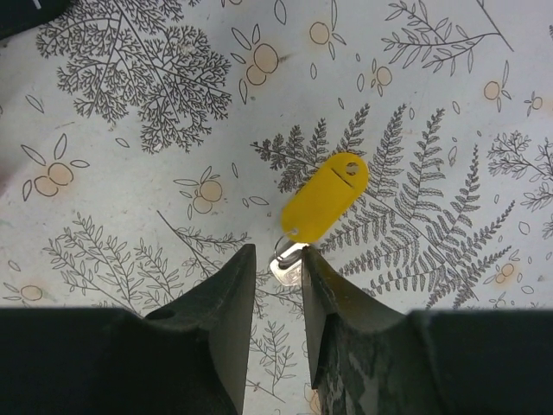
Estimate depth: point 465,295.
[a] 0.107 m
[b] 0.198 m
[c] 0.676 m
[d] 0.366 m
[b] 0.198 m
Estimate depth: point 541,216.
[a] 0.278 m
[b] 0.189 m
[b] 0.189 m
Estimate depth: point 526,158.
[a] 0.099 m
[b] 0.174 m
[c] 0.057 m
[b] 0.174 m
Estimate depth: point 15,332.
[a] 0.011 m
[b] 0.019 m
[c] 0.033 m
[c] 0.033 m
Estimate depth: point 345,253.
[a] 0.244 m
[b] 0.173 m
[b] 0.173 m
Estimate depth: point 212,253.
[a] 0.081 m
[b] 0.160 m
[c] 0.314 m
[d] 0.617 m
[b] 0.160 m
